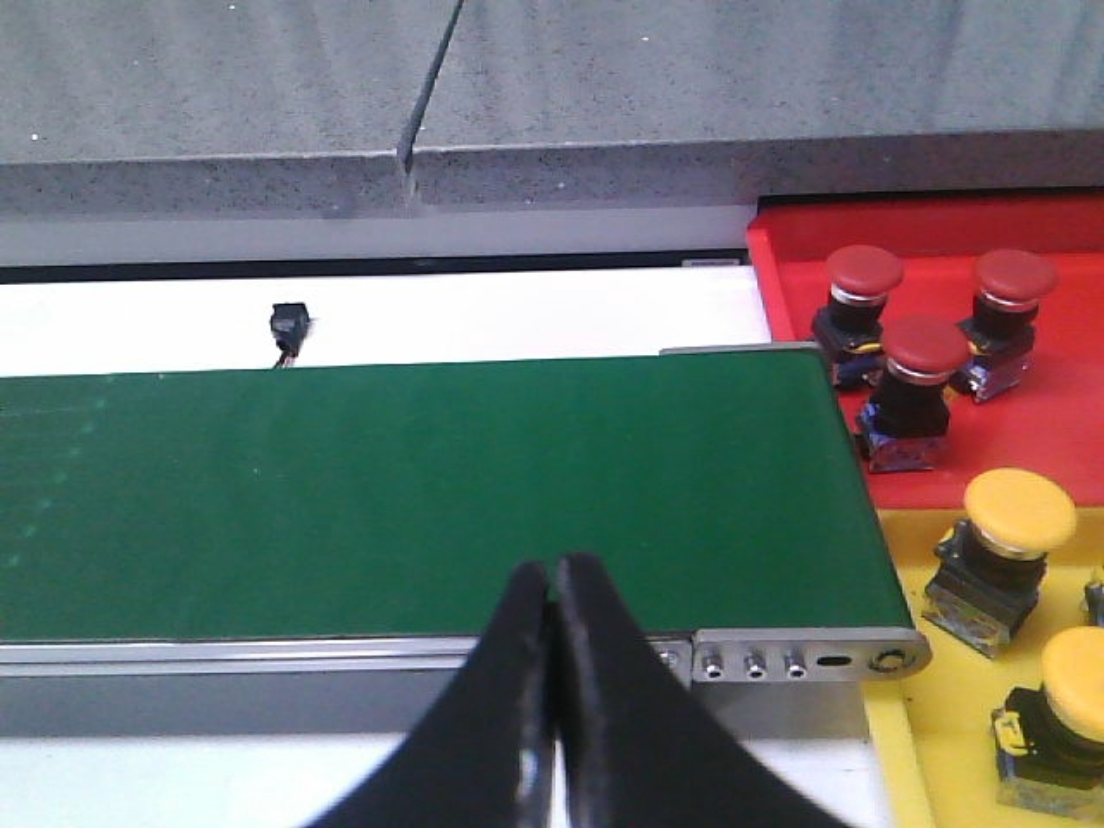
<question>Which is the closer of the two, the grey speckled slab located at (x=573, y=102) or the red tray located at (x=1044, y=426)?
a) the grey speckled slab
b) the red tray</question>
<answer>b</answer>
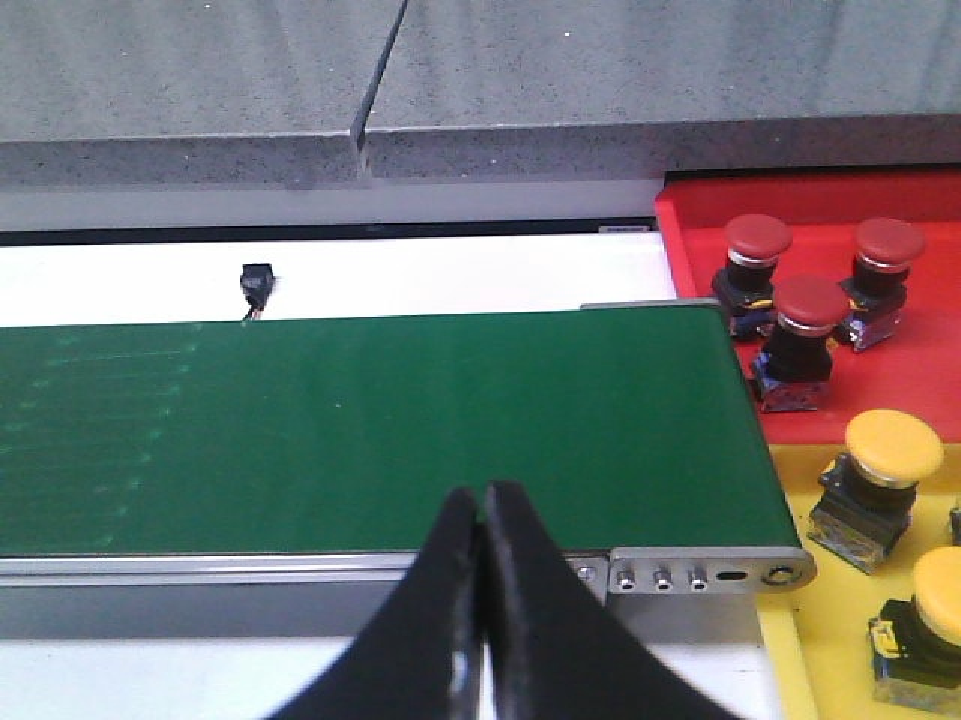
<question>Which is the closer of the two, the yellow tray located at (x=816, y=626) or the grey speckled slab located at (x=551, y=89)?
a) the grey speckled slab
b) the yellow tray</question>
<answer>b</answer>
